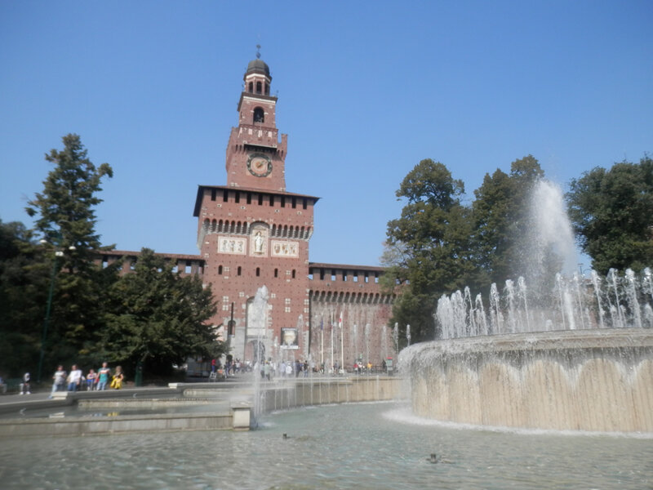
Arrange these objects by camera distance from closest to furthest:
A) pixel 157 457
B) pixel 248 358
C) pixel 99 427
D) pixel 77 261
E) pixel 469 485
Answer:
pixel 469 485
pixel 157 457
pixel 99 427
pixel 77 261
pixel 248 358

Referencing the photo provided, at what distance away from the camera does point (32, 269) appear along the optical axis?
20219 mm

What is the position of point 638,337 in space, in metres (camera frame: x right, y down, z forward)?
(4.74, 1.41, 7.48)

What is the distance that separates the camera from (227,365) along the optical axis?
3291 cm

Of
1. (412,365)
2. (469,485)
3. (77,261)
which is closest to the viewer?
(469,485)

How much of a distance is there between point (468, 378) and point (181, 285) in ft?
65.2

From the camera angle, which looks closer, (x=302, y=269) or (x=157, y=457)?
(x=157, y=457)

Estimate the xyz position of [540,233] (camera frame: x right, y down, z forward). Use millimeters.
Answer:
(10049, -517, 23125)

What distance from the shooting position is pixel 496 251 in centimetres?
2472

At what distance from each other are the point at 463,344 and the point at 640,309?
19.0 meters

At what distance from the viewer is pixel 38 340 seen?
765 inches

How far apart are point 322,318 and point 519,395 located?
33127 mm

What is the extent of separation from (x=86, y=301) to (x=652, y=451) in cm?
2084

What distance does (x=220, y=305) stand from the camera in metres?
37.8

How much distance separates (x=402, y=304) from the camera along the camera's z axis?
88.0ft

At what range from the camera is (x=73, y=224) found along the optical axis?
2106 cm

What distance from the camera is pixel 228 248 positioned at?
3931 cm

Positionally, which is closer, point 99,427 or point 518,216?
point 99,427

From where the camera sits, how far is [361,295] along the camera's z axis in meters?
42.7

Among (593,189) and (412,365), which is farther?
(593,189)

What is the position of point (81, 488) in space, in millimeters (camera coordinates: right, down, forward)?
(-2237, 2222, 4496)

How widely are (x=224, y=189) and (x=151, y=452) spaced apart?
35.0m

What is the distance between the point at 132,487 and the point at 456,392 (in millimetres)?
6424
